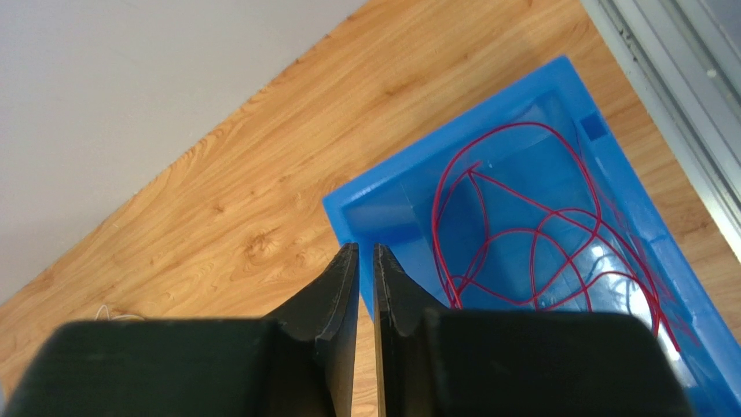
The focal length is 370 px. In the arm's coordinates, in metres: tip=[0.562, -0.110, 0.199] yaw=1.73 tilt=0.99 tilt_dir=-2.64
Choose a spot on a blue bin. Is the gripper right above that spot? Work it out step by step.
Blue bin: pixel (387, 204)
Going straight down, the gripper lands at: (464, 233)
Gap right in the picture ≈ -0.033 m
Gap up in the picture ≈ 0.022 m
Picture right, in the arm's axes = (cos(yaw), sin(yaw)) = (cos(1.73), sin(1.73)) = (-0.159, 0.987)
Picture up, in the arm's axes = (-sin(yaw), cos(yaw)) = (-0.987, -0.159)
Move = gap right × picture right + gap up × picture up = -0.033 × (-0.159, 0.987) + 0.022 × (-0.987, -0.159) = (-0.016, -0.036) m
New position = tip + move = (0.562, -0.110) + (-0.016, -0.036) = (0.546, -0.146) m
Distance to move = √((-0.016)² + (-0.036)²) = 0.039 m
Lined up (within 0.02 m)? 0.039 ≥ 0.02, so no
